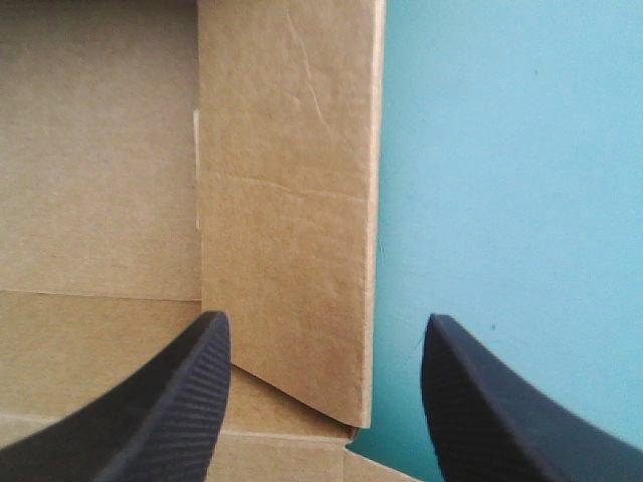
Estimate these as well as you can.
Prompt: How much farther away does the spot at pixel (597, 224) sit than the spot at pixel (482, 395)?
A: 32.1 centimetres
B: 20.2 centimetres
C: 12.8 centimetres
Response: B

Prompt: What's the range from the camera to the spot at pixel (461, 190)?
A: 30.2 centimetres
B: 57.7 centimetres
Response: A

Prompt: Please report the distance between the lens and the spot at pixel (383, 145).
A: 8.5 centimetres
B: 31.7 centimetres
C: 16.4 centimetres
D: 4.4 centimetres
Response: B

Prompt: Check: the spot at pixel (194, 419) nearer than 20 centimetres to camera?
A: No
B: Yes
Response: B

